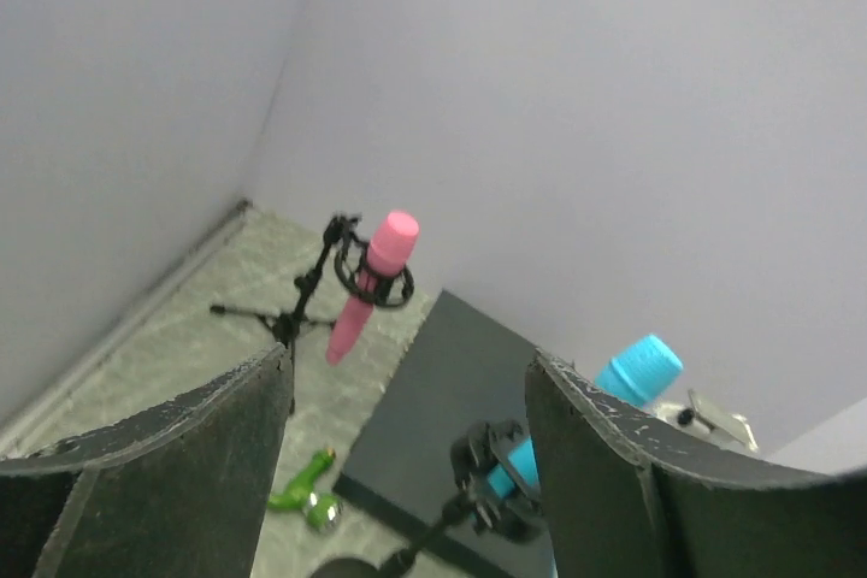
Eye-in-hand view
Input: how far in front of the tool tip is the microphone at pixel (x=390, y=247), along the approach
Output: 11.7 inches
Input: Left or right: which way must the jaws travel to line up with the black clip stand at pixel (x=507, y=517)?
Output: right
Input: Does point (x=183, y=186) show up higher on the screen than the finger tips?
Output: yes
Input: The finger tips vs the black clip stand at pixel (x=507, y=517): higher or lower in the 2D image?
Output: higher
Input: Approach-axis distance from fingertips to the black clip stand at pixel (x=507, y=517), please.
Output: 1.6 inches
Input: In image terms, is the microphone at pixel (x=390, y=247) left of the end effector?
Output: yes
